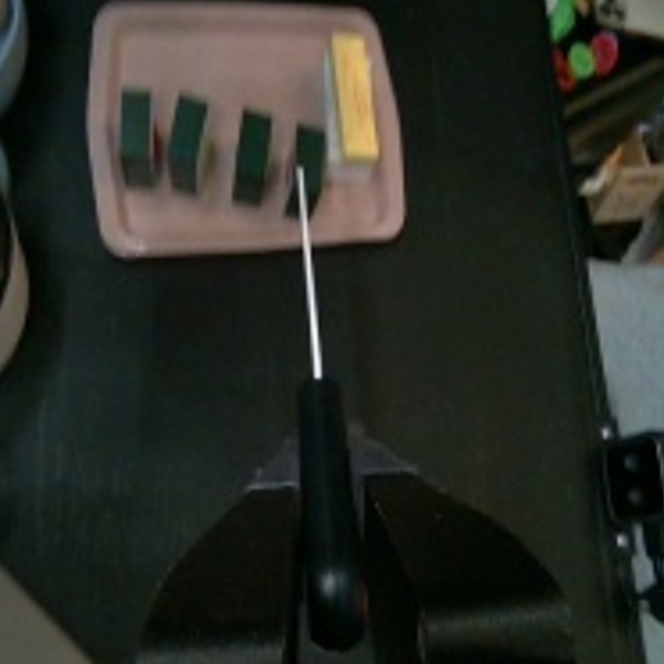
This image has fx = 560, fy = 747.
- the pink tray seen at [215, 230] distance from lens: 15.6 in
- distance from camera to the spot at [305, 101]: 17.3 in
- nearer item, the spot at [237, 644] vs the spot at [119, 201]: the spot at [237, 644]
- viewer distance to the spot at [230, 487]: 14.0 in
